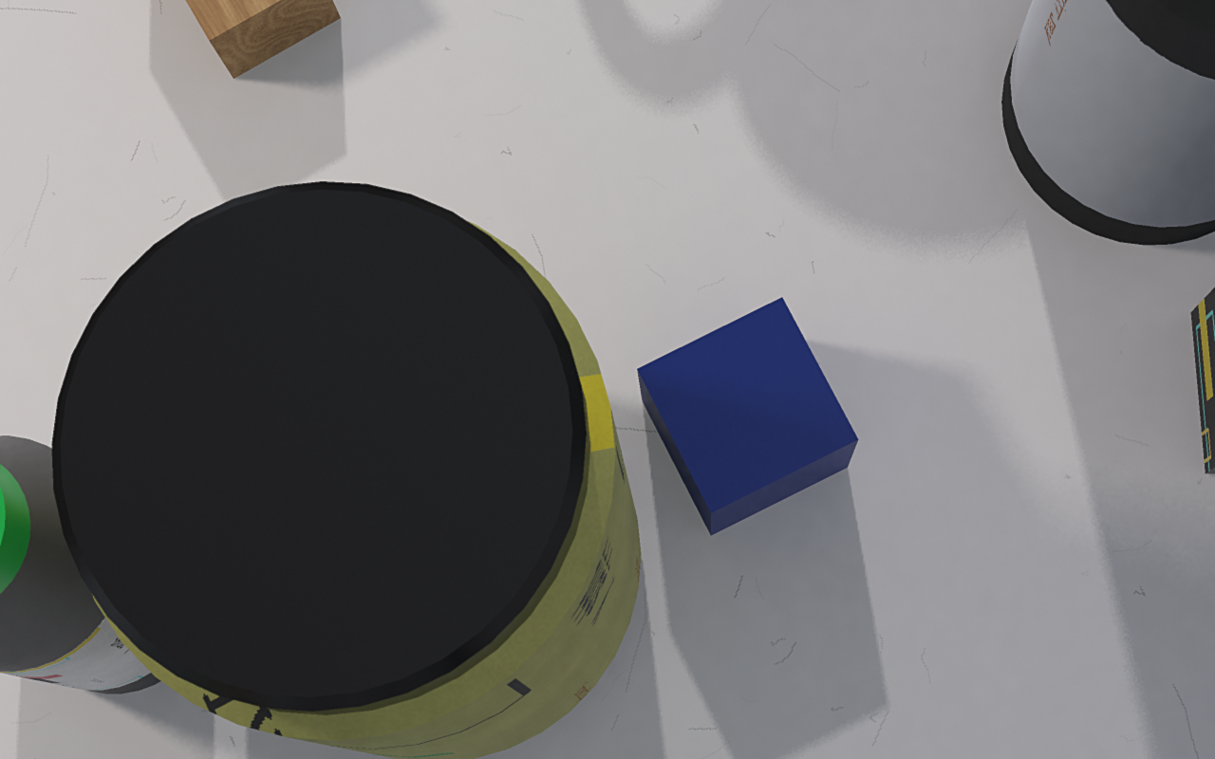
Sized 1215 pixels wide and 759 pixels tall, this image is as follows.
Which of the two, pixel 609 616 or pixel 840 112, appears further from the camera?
pixel 840 112

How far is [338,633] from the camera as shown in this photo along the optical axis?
30.4cm

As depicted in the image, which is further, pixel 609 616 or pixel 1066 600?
pixel 1066 600

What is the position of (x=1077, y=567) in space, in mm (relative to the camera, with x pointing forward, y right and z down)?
(452, 104, 42)

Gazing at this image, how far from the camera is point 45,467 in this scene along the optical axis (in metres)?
0.374

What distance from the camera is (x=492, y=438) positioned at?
0.309 meters

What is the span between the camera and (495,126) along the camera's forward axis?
48.0 cm

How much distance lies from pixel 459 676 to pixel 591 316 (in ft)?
0.540

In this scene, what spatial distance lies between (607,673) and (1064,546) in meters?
0.105

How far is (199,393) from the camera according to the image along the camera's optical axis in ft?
1.027

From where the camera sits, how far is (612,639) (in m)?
0.423

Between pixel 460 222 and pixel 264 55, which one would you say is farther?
pixel 264 55

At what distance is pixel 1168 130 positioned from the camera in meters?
0.396

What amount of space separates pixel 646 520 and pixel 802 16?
0.126m

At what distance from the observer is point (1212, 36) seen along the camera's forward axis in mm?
352

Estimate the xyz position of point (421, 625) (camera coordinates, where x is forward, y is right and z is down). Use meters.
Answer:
(0.304, -0.028, 0.037)

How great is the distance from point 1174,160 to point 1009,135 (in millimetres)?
65
